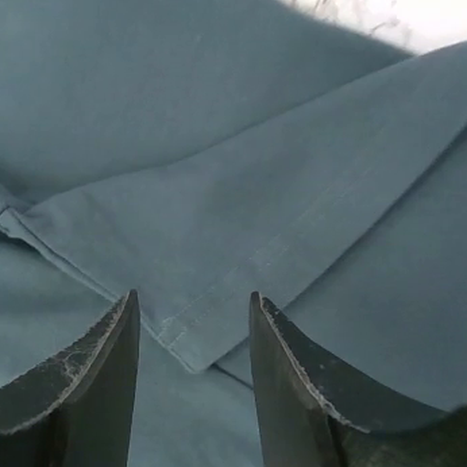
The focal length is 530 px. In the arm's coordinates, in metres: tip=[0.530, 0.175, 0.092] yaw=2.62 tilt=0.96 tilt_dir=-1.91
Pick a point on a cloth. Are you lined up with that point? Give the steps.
Cloth: at (38, 114)
Spot straight below the gripper: (239, 297)
Error right in the picture ~ -0.096 m
Error up in the picture ~ 0.087 m
Picture right, in the arm's axes = (cos(yaw), sin(yaw)) = (cos(2.62), sin(2.62)) = (-0.867, 0.498)
Picture up, in the arm's axes = (-sin(yaw), cos(yaw)) = (-0.498, -0.867)
Move = error right * picture right + error up * picture up = -0.096 * (-0.867, 0.498) + 0.087 * (-0.498, -0.867) = (0.040, -0.123) m
Goal = tip + move = (0.530, 0.175) + (0.040, -0.123) = (0.570, 0.052) m
Distance to move = sqrt(0.040**2 + (-0.123)**2) = 0.129 m
Lined up (within 0.02 m)? 0.129 >= 0.02, so no
